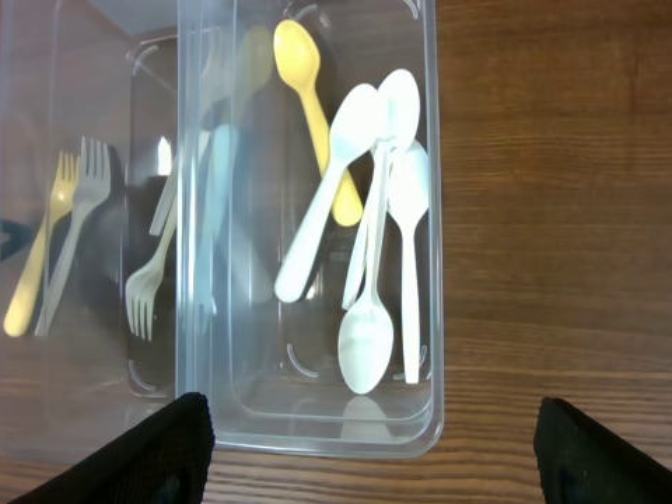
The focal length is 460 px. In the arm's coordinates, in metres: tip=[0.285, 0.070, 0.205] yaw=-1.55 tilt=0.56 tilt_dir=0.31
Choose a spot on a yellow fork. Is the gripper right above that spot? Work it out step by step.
Yellow fork: at (20, 312)
Where the gripper would land: (430, 336)
Gap right in the picture ~ -0.339 m
Gap up in the picture ~ 0.011 m
Picture right, in the arm's axes = (cos(yaw), sin(yaw)) = (cos(-1.55), sin(-1.55)) = (0.021, -1.000)
Picture up, in the arm's axes = (-sin(yaw), cos(yaw)) = (1.000, 0.021)
Move = gap right * picture right + gap up * picture up = -0.339 * (0.021, -1.000) + 0.011 * (1.000, 0.021) = (0.004, 0.339) m
Goal = tip + move = (0.285, 0.070) + (0.004, 0.339) = (0.289, 0.409) m
Distance to move = sqrt(0.004**2 + 0.339**2) = 0.339 m
Lined up (within 0.02 m)? 0.339 >= 0.02, so no
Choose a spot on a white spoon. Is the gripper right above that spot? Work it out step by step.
White spoon: at (359, 121)
Where the gripper would land: (430, 336)
Gap right in the picture ~ -0.045 m
Gap up in the picture ~ 0.144 m
Picture right, in the arm's axes = (cos(yaw), sin(yaw)) = (cos(-1.55), sin(-1.55)) = (0.021, -1.000)
Picture up, in the arm's axes = (-sin(yaw), cos(yaw)) = (1.000, 0.021)
Move = gap right * picture right + gap up * picture up = -0.045 * (0.021, -1.000) + 0.144 * (1.000, 0.021) = (0.143, 0.048) m
Goal = tip + move = (0.285, 0.070) + (0.143, 0.048) = (0.428, 0.118) m
Distance to move = sqrt(0.143**2 + 0.048**2) = 0.151 m
Lined up (within 0.02 m)? 0.151 >= 0.02, so no
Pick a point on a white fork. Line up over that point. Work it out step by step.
White fork: at (94, 172)
Where the gripper would land: (430, 336)
Gap right in the picture ~ -0.278 m
Gap up in the picture ~ 0.128 m
Picture right, in the arm's axes = (cos(yaw), sin(yaw)) = (cos(-1.55), sin(-1.55)) = (0.021, -1.000)
Picture up, in the arm's axes = (-sin(yaw), cos(yaw)) = (1.000, 0.021)
Move = gap right * picture right + gap up * picture up = -0.278 * (0.021, -1.000) + 0.128 * (1.000, 0.021) = (0.122, 0.281) m
Goal = tip + move = (0.285, 0.070) + (0.122, 0.281) = (0.407, 0.351) m
Distance to move = sqrt(0.122**2 + 0.281**2) = 0.306 m
Lined up already (within 0.02 m)? 0.306 >= 0.02, so no
